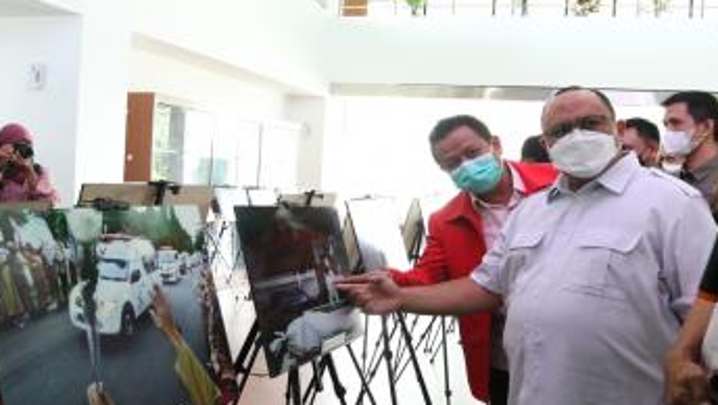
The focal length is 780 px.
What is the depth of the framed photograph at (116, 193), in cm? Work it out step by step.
Edges: (78, 194), (154, 193)
Real size ~ 34.1 cm
Size in pixels = sqrt((154 - 78)**2 + (194 - 193)**2) = 76 px
Distance = focal length * real size / size in pixels = 780 * 34.1 / 76 = 350.0 cm
